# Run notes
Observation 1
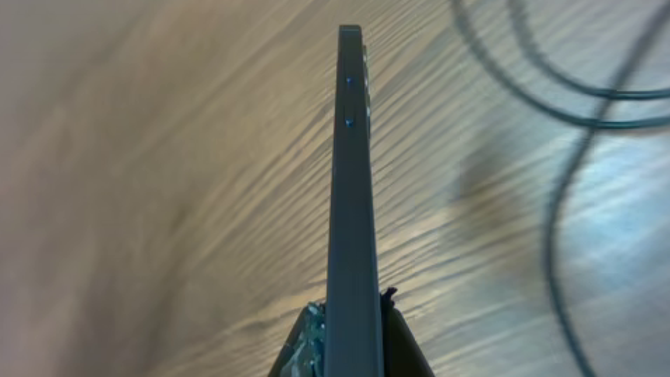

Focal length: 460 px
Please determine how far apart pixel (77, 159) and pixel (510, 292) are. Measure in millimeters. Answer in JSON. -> {"value_mm": 516}
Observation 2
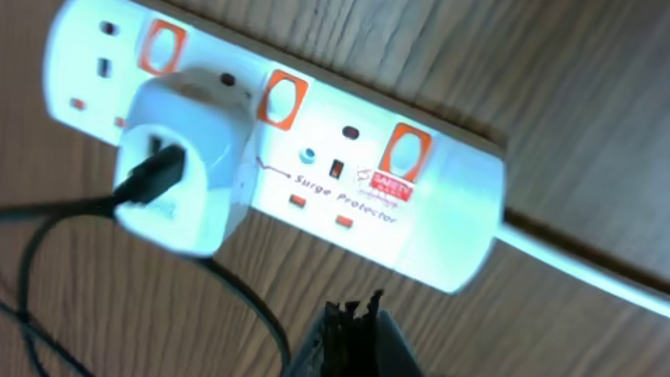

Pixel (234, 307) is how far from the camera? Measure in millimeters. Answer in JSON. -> {"value_mm": 273}
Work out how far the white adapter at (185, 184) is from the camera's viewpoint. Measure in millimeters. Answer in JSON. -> {"value_mm": 168}
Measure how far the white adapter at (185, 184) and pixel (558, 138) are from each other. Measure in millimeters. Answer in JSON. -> {"value_mm": 149}
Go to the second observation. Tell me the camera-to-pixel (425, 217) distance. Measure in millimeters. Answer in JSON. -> {"value_mm": 186}
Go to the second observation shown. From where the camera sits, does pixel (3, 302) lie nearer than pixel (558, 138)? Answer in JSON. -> {"value": false}
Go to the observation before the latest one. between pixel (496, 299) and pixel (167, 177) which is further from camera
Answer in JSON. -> {"value": "pixel (167, 177)"}
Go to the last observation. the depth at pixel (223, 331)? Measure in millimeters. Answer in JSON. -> {"value_mm": 284}
